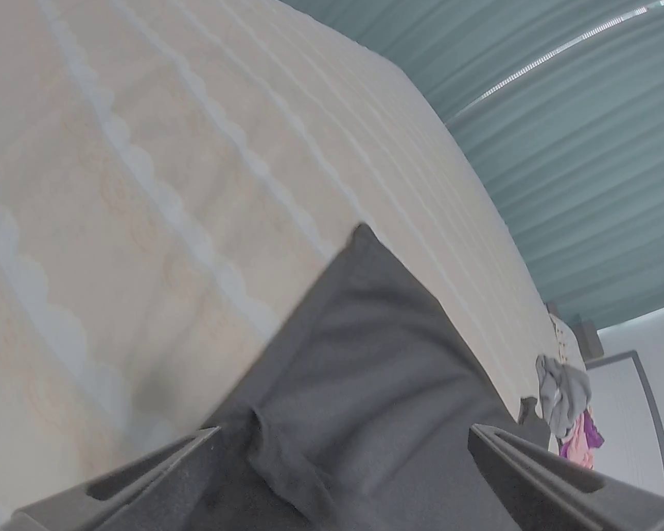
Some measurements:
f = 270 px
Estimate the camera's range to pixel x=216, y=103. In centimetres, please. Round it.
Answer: 19 centimetres
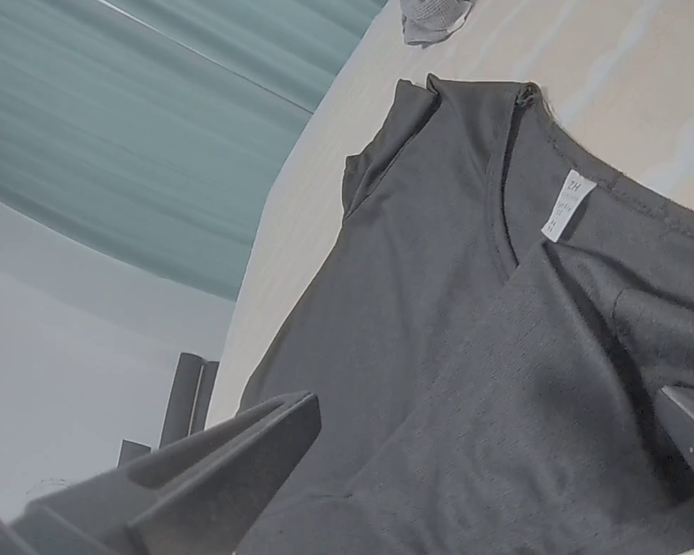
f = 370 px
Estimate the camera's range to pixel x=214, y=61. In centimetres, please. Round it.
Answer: 162 centimetres
